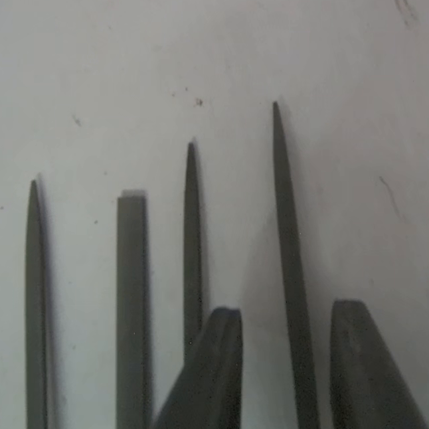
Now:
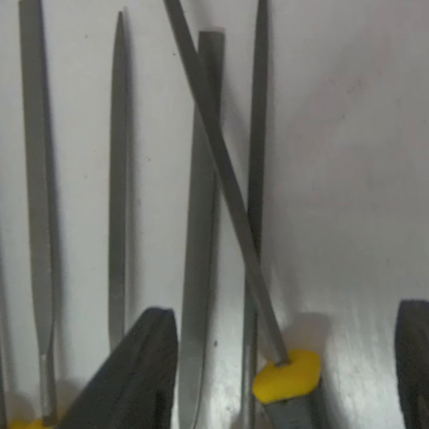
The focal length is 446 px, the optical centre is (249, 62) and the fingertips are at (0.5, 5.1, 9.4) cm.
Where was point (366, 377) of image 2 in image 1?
out of view
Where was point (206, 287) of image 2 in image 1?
out of view
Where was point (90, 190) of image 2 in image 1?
[7, 390]
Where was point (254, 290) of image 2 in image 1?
out of view
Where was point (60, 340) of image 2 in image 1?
out of view
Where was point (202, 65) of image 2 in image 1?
[125, 237]
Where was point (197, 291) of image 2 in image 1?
out of view
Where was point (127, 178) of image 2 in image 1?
[48, 375]
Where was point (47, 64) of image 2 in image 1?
out of view
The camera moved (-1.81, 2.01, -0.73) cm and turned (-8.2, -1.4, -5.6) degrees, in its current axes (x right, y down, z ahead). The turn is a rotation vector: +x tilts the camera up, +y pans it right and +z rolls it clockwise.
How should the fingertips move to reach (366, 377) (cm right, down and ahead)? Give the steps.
In image 1: out of view, so can't triangulate
Depth ≈ 11.0 cm
Right of the camera ≈ 2.9 cm
Down from the camera ≈ 7.2 cm
Offset = (right, down, depth) − fingertips = (2.9, 7.2, 11.0) − (0.5, 5.1, 9.4) = (2.4, 2.1, 1.6) cm
Would the fingertips close on that exact spot? no
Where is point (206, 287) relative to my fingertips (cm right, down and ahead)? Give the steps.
In image 1: out of view, so can't triangulate
Depth ≈ 12.0 cm
Right of the camera ≈ -1.2 cm
Down from the camera ≈ 5.7 cm
Offset = (right, down, depth) − fingertips = (-1.2, 5.7, 12.0) − (0.5, 5.1, 9.4) = (-1.7, 0.6, 2.6) cm
Would the fingertips close on that exact spot? no
